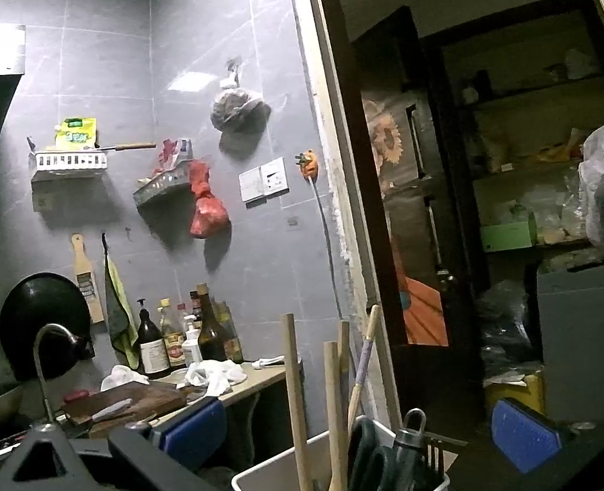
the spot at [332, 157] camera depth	100.7 cm
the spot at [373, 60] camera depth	180.1 cm
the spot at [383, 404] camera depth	98.4 cm
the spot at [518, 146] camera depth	181.4 cm
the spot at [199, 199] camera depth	127.0 cm
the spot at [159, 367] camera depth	128.4 cm
